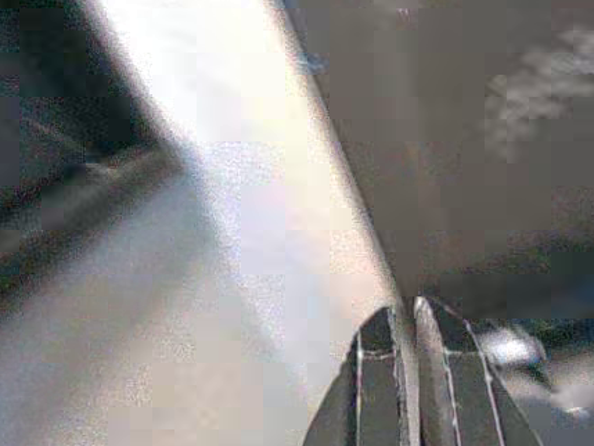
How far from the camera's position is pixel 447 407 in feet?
0.25

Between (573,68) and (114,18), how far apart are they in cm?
29.7

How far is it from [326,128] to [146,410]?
198 mm

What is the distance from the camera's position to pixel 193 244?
43.9 centimetres

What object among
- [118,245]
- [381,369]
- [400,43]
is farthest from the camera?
[118,245]

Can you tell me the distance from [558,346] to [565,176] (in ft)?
0.30

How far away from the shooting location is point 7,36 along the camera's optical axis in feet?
1.21

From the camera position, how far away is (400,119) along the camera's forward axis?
0.923 ft

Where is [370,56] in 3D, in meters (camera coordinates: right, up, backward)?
(0.036, 0.080, -0.274)

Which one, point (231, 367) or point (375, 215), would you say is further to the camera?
point (231, 367)

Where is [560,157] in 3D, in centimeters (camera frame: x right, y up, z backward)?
(13.3, 3.3, -27.7)

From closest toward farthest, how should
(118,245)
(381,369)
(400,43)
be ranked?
(381,369) < (400,43) < (118,245)

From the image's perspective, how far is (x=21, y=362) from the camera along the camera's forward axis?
268mm

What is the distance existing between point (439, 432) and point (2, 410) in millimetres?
237

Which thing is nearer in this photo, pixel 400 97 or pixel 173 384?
pixel 400 97

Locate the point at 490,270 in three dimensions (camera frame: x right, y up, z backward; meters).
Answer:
(0.106, -0.026, -0.301)

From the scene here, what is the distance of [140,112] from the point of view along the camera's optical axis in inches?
16.42

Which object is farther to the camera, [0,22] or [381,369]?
[0,22]

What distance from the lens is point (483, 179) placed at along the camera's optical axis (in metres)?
0.29

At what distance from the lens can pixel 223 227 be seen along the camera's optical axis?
46.0 centimetres

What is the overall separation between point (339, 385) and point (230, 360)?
366 millimetres

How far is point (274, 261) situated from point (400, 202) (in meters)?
0.19

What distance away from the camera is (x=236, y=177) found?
16.83 inches
